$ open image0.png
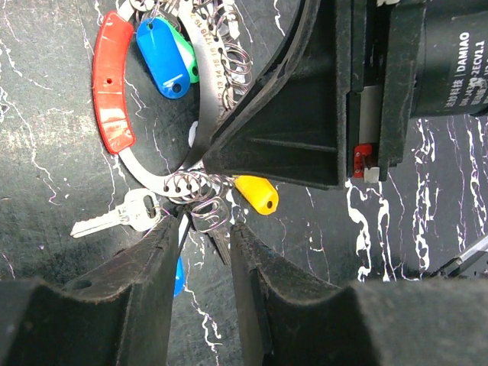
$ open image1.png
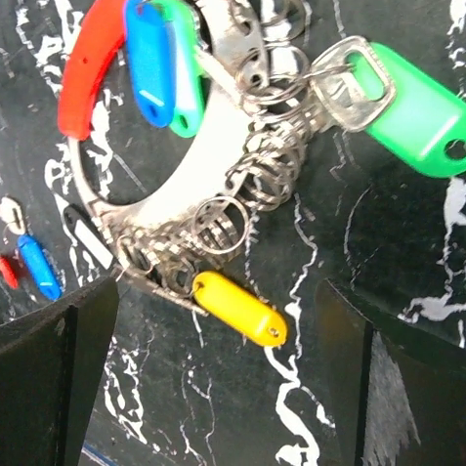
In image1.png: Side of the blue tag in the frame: left.
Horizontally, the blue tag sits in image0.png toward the left.
